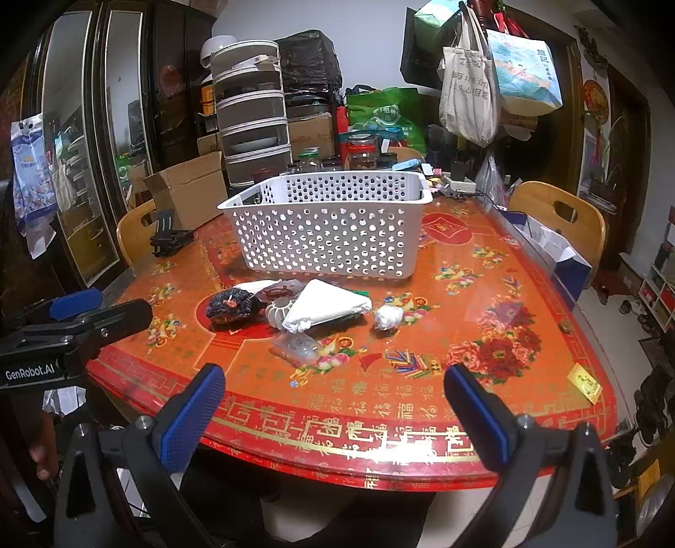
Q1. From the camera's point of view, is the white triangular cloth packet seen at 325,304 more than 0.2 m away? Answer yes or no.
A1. yes

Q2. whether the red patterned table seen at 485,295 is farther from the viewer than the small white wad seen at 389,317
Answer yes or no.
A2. yes

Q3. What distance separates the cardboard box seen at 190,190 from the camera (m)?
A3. 0.607 m

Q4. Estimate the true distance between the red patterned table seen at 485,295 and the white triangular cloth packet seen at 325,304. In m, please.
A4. 0.229 m

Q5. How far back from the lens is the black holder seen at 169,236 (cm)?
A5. 52.4 cm

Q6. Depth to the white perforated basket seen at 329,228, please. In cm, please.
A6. 32.3 cm

